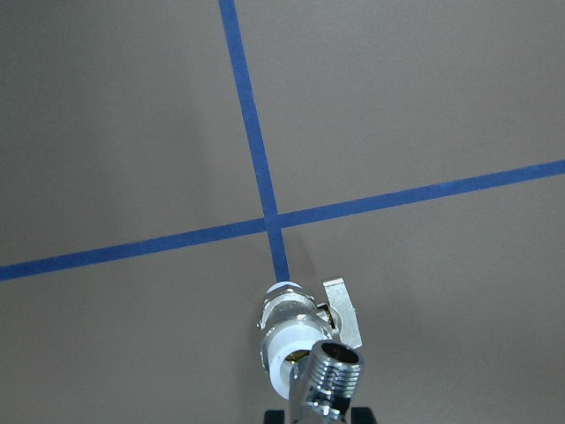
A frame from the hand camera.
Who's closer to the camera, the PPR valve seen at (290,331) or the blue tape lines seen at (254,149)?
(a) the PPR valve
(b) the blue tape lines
(a)
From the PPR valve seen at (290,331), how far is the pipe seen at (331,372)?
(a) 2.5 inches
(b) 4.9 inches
(a)
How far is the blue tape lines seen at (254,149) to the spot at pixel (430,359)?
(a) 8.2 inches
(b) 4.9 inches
(a)
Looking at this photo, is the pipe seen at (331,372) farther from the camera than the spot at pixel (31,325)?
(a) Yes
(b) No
(b)
